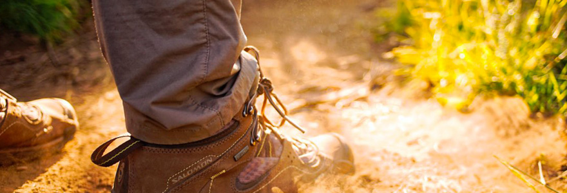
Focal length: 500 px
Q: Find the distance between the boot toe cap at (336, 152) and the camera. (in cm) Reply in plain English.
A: Relative to the camera, the boot toe cap at (336, 152) sits at a depth of 65.3 centimeters.
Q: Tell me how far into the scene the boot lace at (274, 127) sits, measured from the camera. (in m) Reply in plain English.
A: The boot lace at (274, 127) appears at a camera distance of 0.606 meters.
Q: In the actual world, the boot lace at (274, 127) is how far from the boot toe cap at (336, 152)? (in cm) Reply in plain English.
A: The 3D distance between the boot lace at (274, 127) and the boot toe cap at (336, 152) comes to 9.9 centimeters.
